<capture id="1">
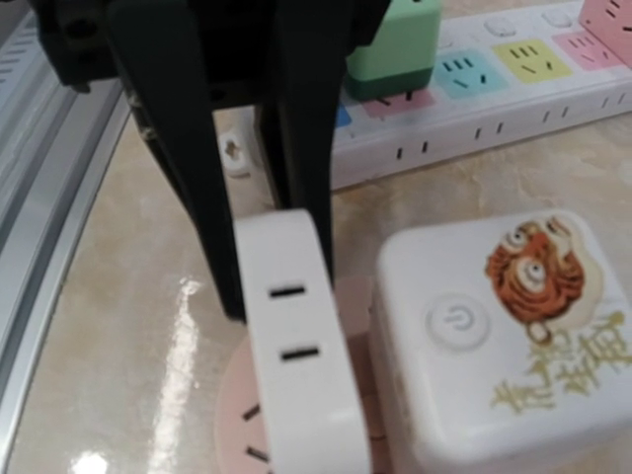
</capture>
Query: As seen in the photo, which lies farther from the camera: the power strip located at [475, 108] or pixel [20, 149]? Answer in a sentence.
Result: Ranking the power strip located at [475, 108] and pixel [20, 149] by depth, the farther comes out as pixel [20, 149].
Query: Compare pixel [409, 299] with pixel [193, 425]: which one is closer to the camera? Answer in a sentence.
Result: Weighing pixel [409, 299] against pixel [193, 425] for camera distance, the nearer is pixel [409, 299].
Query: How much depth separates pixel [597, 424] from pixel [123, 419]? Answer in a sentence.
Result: Compared with pixel [597, 424], pixel [123, 419] is farther from the lens by 91mm.
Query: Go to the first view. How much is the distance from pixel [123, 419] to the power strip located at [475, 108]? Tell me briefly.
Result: Pixel [123, 419] and the power strip located at [475, 108] are 202mm apart.
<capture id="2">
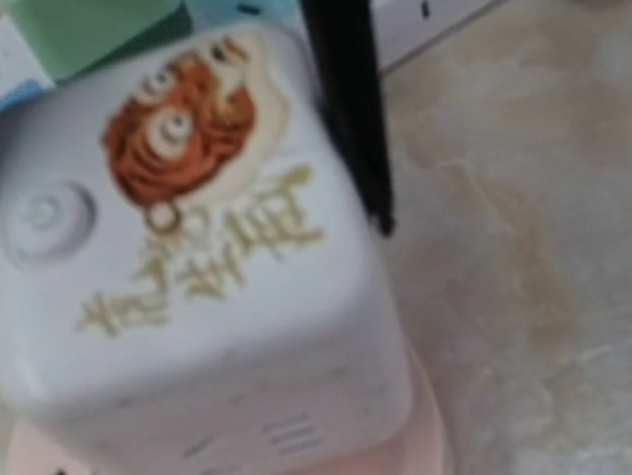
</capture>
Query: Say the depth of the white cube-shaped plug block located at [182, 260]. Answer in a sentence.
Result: Relative to the camera, the white cube-shaped plug block located at [182, 260] sits at a depth of 123mm.
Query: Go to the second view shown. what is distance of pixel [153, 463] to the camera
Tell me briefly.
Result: Looking through the camera, pixel [153, 463] is about 137mm away.
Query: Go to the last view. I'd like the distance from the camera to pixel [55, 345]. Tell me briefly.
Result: From the lens, pixel [55, 345] is about 120mm away.
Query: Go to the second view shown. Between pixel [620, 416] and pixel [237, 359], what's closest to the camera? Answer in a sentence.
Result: Of pixel [620, 416] and pixel [237, 359], the lower depth value goes to pixel [237, 359].
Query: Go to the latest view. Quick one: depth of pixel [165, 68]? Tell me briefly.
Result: Pixel [165, 68] is at a depth of 140mm.
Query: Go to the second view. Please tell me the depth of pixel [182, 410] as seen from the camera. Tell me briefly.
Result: In camera coordinates, pixel [182, 410] has a depth of 125mm.
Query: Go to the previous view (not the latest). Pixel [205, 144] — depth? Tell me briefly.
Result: The depth of pixel [205, 144] is 111mm.
